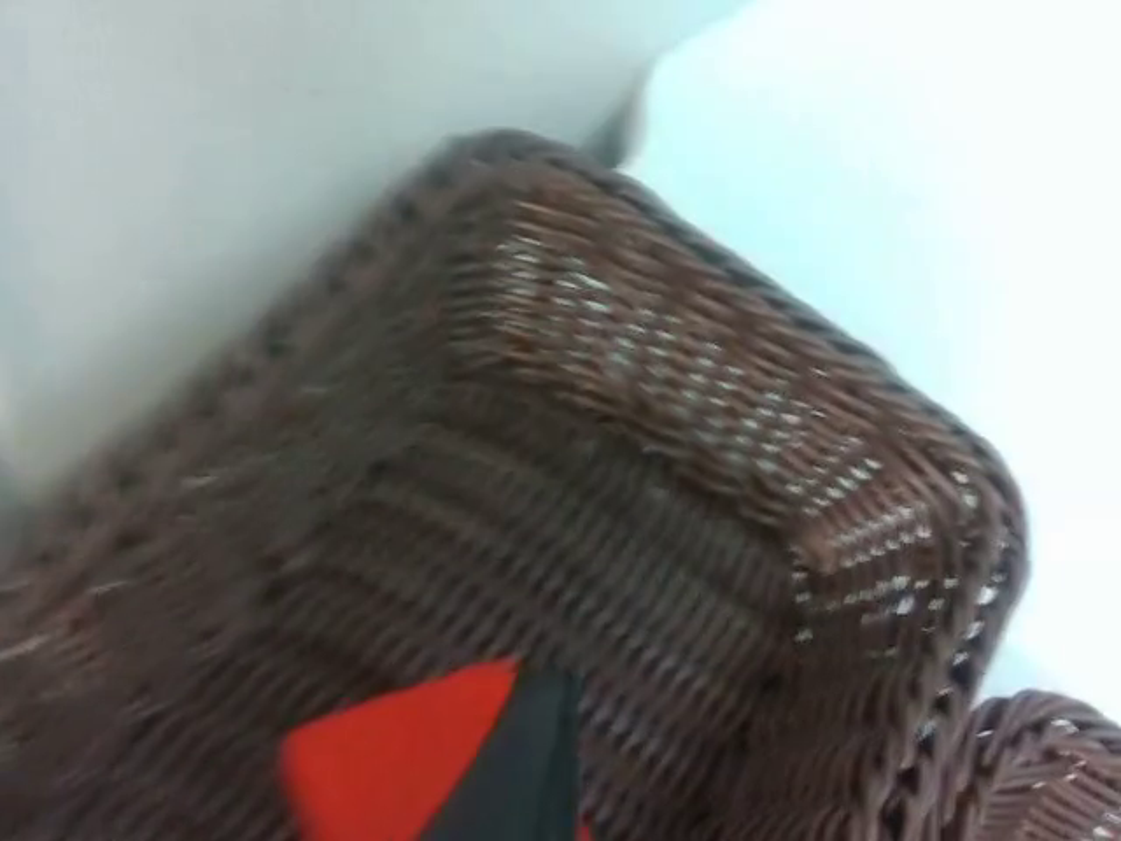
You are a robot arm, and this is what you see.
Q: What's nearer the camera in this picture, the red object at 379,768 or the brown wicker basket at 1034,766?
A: The red object, by the look of it.
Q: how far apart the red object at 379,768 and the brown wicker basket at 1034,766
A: Straight line: 16.5 centimetres.
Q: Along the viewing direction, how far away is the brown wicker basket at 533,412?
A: It's roughly 33.0 centimetres from the lens.
